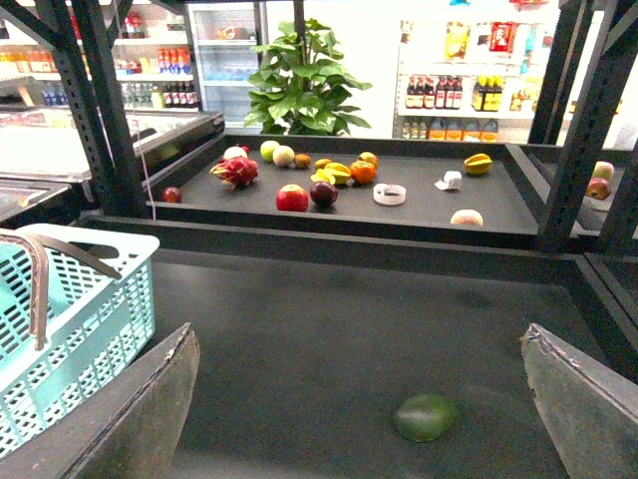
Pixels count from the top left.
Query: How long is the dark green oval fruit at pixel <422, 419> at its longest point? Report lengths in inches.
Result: 3.4 in
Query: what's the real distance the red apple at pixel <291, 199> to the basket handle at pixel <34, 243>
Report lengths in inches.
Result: 29.8 in
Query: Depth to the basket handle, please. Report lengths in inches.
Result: 16.3 in
